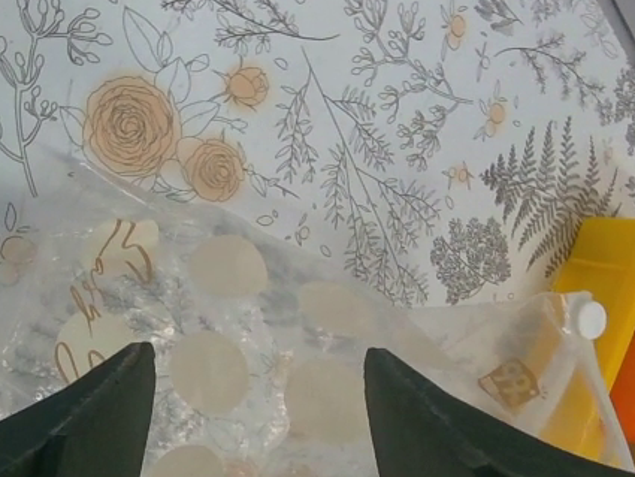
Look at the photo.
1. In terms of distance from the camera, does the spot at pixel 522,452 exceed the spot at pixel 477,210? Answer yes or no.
No
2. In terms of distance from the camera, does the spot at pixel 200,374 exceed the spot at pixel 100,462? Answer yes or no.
Yes
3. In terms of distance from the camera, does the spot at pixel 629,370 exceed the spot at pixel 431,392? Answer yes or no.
Yes
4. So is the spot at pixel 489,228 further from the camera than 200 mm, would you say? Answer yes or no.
Yes
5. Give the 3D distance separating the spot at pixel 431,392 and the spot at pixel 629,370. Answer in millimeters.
343 mm
